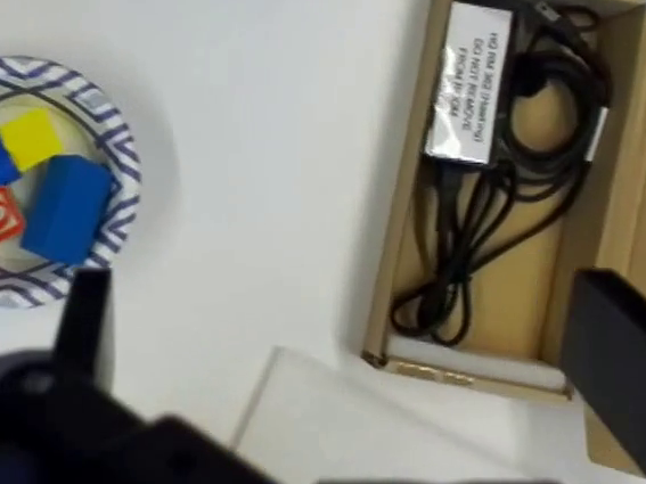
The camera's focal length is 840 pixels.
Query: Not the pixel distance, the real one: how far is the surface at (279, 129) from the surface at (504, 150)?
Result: Roughly 14.4 cm.
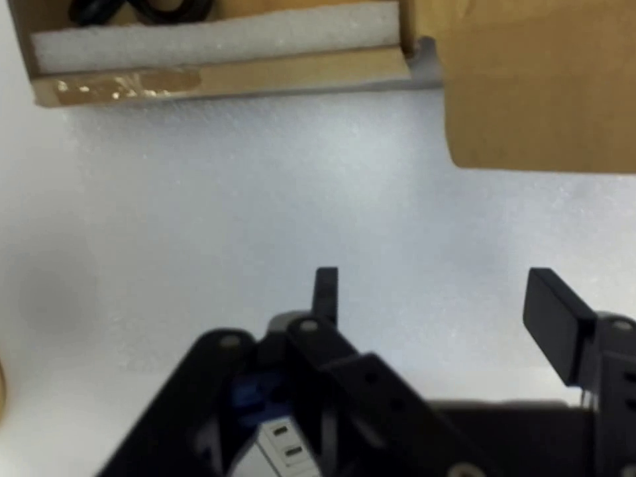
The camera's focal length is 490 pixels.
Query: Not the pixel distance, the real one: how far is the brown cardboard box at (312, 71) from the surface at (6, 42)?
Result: Roughly 13.7 cm.
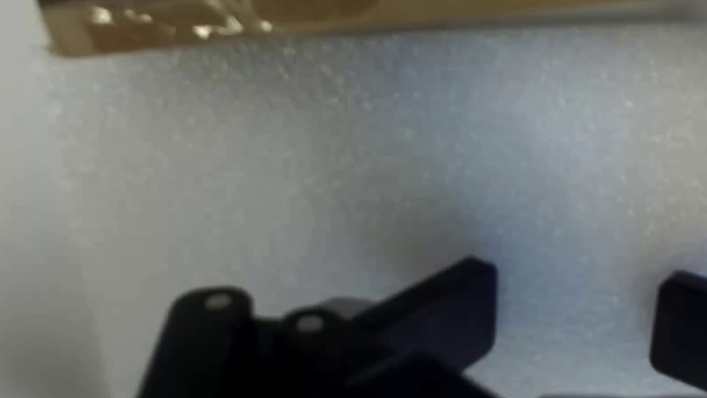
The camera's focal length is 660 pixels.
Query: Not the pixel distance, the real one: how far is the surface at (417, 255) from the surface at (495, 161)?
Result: Roughly 3.0 cm.
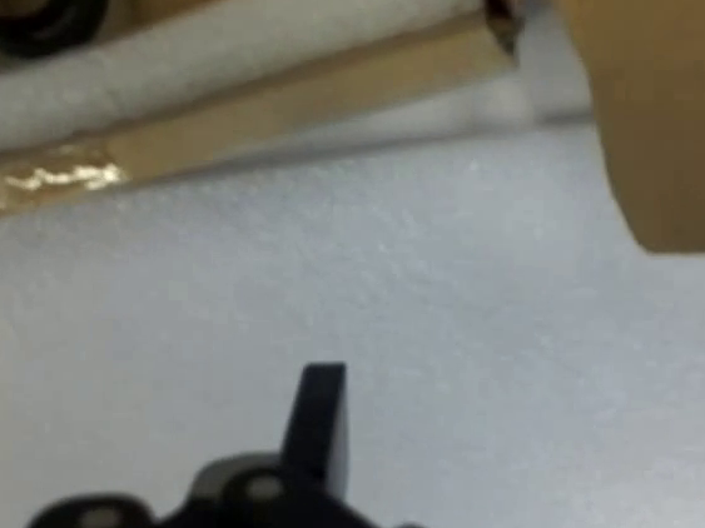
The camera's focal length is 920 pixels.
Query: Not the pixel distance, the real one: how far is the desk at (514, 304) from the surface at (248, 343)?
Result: Roughly 5.9 cm.
